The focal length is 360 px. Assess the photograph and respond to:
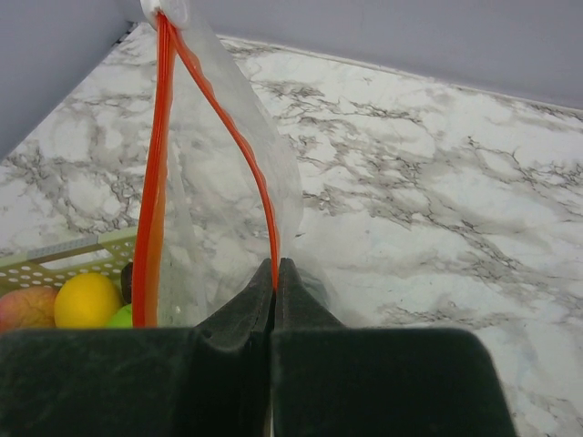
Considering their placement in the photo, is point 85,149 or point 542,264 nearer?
point 542,264

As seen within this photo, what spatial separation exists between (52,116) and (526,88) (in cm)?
72.9

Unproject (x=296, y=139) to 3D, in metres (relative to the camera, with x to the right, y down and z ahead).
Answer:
(0.004, -0.110, 0.487)

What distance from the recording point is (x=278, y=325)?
0.267ft

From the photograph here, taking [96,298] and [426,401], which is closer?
[426,401]

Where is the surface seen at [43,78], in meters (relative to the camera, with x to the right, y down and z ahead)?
(-0.450, -0.255, 0.634)

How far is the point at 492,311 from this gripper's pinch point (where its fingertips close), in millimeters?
286

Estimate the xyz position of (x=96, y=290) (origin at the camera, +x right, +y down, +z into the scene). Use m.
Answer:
(-0.203, 0.072, 0.363)

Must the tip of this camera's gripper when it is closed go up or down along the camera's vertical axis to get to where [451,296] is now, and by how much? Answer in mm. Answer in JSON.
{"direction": "down", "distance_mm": 56}

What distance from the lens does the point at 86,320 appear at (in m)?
0.344

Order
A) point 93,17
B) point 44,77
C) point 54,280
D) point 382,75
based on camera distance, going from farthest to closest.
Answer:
point 93,17
point 44,77
point 382,75
point 54,280

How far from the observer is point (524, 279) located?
0.353 meters

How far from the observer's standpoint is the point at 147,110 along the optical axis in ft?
1.872

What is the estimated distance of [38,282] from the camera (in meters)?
0.401

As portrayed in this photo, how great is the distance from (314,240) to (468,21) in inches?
12.63

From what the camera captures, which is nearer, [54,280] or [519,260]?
[519,260]

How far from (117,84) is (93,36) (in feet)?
0.532

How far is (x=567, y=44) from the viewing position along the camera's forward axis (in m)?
0.393

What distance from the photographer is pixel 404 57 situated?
50.7 centimetres

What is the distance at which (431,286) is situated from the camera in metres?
0.365

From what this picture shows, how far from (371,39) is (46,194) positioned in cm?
52.3

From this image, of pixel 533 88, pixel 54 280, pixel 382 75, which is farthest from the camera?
pixel 382 75

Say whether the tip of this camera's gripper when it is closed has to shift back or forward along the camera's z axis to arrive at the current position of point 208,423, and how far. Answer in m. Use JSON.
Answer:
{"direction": "back", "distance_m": 0.105}

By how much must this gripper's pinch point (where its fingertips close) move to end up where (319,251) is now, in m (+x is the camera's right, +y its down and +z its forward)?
(0.035, 0.016, 0.255)

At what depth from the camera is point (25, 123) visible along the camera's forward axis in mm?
633

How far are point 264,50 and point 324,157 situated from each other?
0.252 meters
